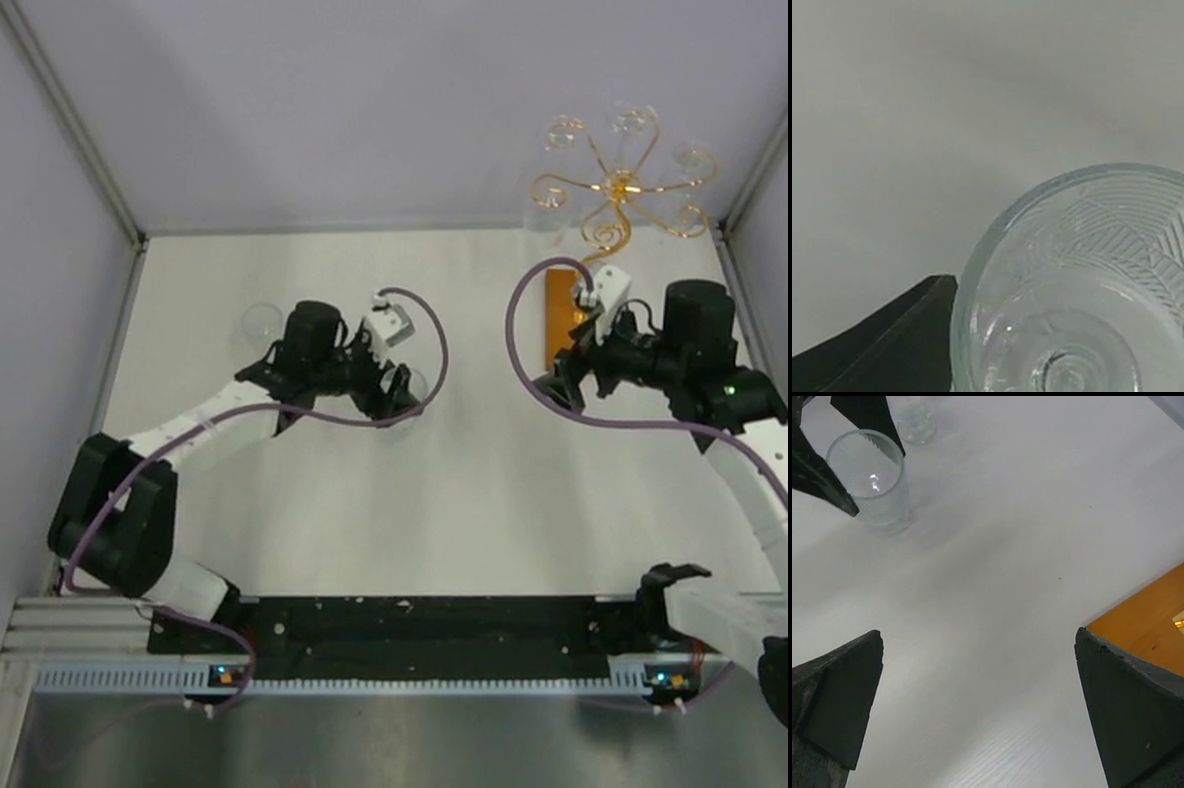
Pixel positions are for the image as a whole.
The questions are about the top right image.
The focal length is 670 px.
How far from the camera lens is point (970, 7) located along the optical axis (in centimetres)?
29.1

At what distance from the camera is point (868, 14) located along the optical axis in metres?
0.29

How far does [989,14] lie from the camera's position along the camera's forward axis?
290mm

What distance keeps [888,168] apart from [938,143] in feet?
0.07

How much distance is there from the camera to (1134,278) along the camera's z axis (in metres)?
0.15

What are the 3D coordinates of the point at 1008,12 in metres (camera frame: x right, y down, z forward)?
(0.009, -0.078, 0.290)

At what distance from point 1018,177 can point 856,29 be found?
9.0cm

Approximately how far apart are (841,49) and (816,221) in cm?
7.2

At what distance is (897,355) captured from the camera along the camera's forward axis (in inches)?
4.38

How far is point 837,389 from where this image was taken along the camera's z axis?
91 millimetres

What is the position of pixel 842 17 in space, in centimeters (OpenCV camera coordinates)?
(-5.8, -7.3, 29.1)

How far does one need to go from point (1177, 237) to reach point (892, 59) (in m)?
0.18

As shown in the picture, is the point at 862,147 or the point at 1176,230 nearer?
the point at 1176,230

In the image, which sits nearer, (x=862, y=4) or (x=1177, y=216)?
(x=1177, y=216)

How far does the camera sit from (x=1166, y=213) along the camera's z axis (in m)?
0.14

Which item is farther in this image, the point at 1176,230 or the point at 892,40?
the point at 892,40

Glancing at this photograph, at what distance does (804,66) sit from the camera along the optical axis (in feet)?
0.94
